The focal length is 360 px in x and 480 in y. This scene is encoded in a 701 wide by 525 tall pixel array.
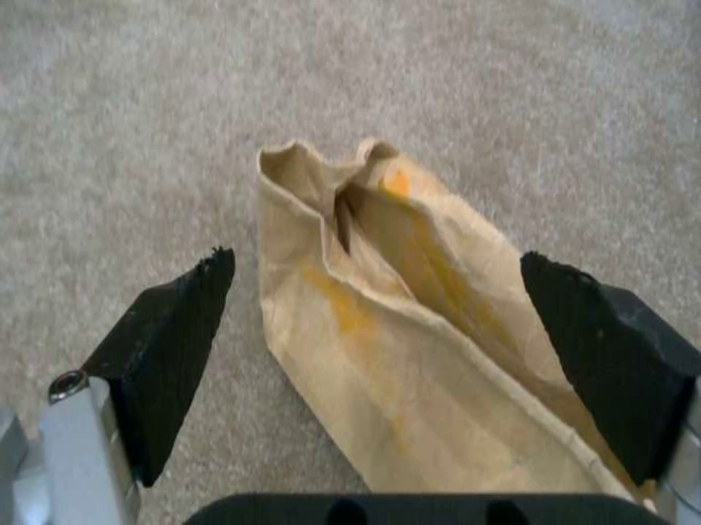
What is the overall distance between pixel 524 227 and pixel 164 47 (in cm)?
29.7

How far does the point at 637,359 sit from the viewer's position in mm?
78

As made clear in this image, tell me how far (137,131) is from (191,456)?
0.582 feet

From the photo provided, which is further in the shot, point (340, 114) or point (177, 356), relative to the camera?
point (340, 114)

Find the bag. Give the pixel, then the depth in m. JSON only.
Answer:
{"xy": [394, 342], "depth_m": 0.152}

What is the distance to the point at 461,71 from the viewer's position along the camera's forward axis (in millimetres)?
300

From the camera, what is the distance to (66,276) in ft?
0.661

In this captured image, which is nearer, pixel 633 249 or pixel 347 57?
pixel 633 249

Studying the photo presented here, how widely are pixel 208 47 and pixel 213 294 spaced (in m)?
0.242

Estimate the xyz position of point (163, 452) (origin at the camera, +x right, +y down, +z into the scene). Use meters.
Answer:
(-0.044, 0.033, 0.083)

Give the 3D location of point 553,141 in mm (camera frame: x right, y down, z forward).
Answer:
(159, -73, 275)

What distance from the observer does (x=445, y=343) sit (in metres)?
0.141

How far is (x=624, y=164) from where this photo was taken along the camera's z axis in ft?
0.887

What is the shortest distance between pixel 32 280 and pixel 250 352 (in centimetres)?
13.0

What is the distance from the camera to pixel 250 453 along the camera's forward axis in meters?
0.172

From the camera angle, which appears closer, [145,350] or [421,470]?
[145,350]

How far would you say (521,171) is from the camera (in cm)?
26.0

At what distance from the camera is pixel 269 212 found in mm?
162
